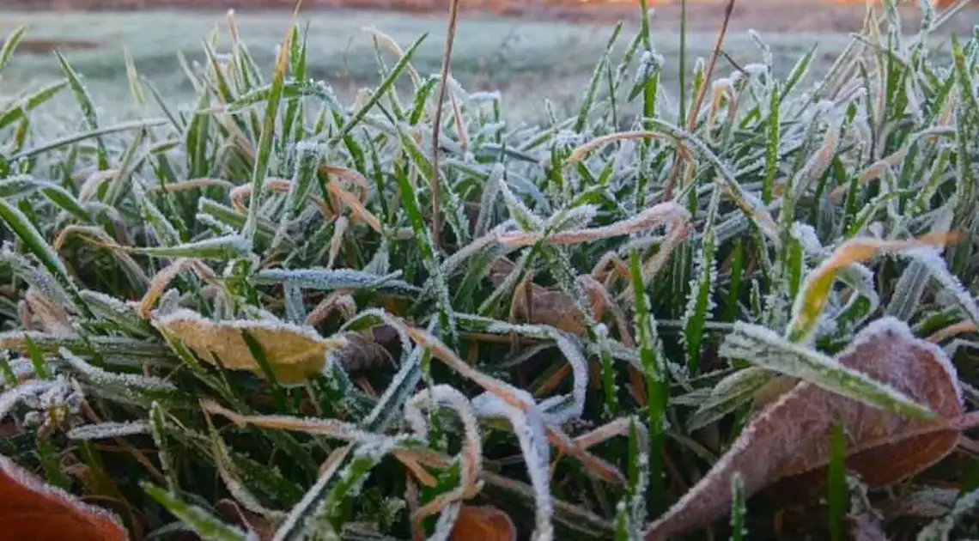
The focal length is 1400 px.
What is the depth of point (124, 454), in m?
0.310
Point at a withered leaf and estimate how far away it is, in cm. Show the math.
Pixel: (816, 421)
Edge pixels: (648, 529), (953, 371)
Span in the image = √((953 − 648)² + (529 − 371)²) = 343 px
True span ≈ 6.6 cm
Depth = focal length × true span / span in the image = 1400 × 6.6 / 343 = 26.9 cm
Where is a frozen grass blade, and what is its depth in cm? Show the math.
Pixel: (815, 369)
Edge pixels: (728, 336), (934, 416)
Span in the image = √((934 − 728)² + (416 − 336)²) = 221 px
True span ≈ 4.1 cm
Depth = focal length × true span / span in the image = 1400 × 4.1 / 221 = 26.0 cm
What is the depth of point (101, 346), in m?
0.316
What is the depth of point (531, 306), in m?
0.319
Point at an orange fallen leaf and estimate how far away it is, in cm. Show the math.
Pixel: (237, 354)
Edge pixels: (153, 323), (344, 344)
Span in the image = √((344 − 153)² + (344 − 323)²) = 192 px
True span ≈ 4.0 cm
Depth = focal length × true span / span in the image = 1400 × 4.0 / 192 = 29.2 cm
